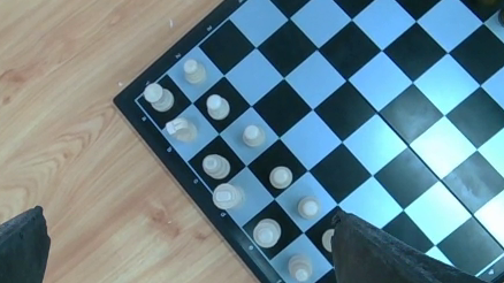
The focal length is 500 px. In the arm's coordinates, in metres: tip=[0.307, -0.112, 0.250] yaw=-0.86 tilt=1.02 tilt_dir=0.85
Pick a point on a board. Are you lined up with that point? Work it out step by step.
Board: pixel (441, 142)
Going straight down, the gripper lands at: (255, 222)
Offset right in the image ~ 0.130 m
Offset up in the image ~ 0.057 m
Image right, in the arm's axes = (cos(yaw), sin(yaw)) = (cos(-0.86), sin(-0.86)) = (0.652, -0.758)
Image up, in the arm's axes = (-sin(yaw), cos(yaw)) = (0.758, 0.652)
Move = offset right * image right + offset up * image up = 0.130 * (0.652, -0.758) + 0.057 * (0.758, 0.652) = (0.128, -0.061) m
Target = tip + move = (0.307, -0.112) + (0.128, -0.061) = (0.435, -0.173) m
Length of the move = sqrt(0.128**2 + (-0.061)**2) = 0.142 m
Lined up (within 0.02 m)? 0.142 >= 0.02, so no
